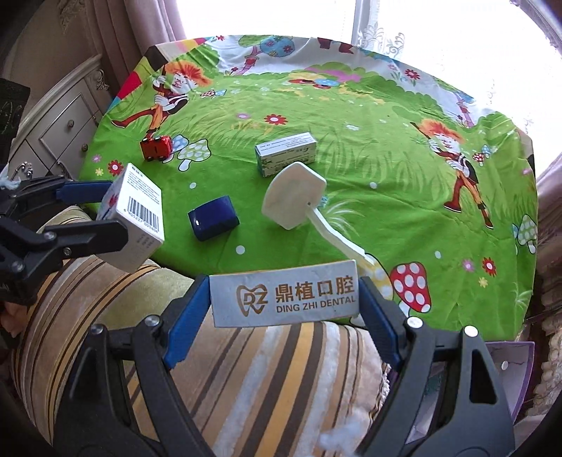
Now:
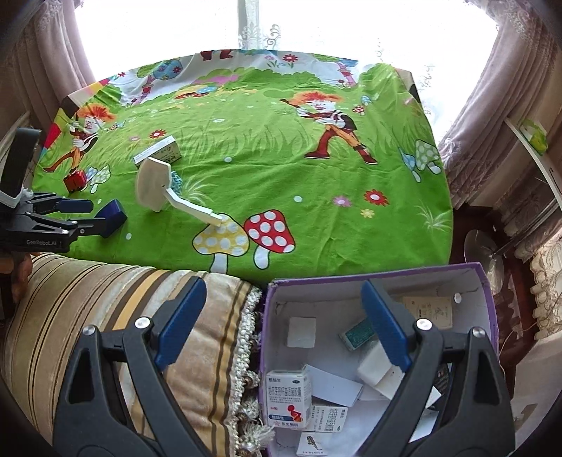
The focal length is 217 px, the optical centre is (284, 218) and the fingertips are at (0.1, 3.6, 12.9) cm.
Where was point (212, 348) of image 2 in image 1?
[364, 420]
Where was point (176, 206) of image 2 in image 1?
[322, 233]
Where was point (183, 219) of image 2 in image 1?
[321, 249]
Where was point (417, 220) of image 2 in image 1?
[510, 297]
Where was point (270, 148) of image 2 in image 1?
[413, 185]
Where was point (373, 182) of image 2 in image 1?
[489, 249]
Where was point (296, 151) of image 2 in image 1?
[435, 196]
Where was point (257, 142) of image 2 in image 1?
[400, 173]
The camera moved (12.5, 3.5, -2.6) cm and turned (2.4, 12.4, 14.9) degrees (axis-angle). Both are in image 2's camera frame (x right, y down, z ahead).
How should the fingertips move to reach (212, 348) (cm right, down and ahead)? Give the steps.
Match in image 1: (364, 420)
Lens distortion: too large to triangulate
Depth by eye ≈ 13.3 cm
Right of the camera ≈ -5.3 cm
Down from the camera ≈ 9.7 cm
Offset = (right, down, depth) - fingertips = (-5.3, 9.7, 13.3) - (0.1, 3.6, 12.9) = (-5.4, 6.1, 0.4) cm
Between the fingers? no
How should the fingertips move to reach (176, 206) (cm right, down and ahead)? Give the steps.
Match in image 1: (322, 233)
Lens distortion: too large to triangulate
Depth by eye ≈ 22.7 cm
Right of the camera ≈ -12.4 cm
Down from the camera ≈ -1.4 cm
Offset = (right, down, depth) - fingertips = (-12.4, -1.4, 22.7) - (0.1, 3.6, 12.9) = (-12.5, -5.0, 9.8) cm
Between the fingers? no
